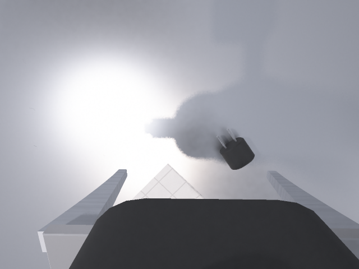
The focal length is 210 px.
Calculate the distance from point 341,203 to the plug at pixel 236,152. No need to be exact. Say it as you would aloud. Fifteen centimetres.
Is the plug at pixel 236,152 at a shallower depth than point 144,167? Yep.
How far away from the viewer does point 24,174 sit? No need to be exact. Say it as you would aloud. Twenty-four centimetres.
Point 26,92 — depth? No need to be exact. Say it as you would aloud. Twenty-three centimetres.
Between point 61,95 and point 342,165, how far is it? No need to be exact. Say it as you would aloud. Thirty-two centimetres.
Estimate depth: point 61,95. No need to be exact. Say it as you would aloud. Twenty-three centimetres.
How far does point 341,203 lie from the point of view of this shot? No need to be exact. Say it as you would aloud. Twenty-four centimetres.
Distance of point 144,167 relative to point 24,174? No need to be exact. Say it as you would aloud. Fourteen centimetres.
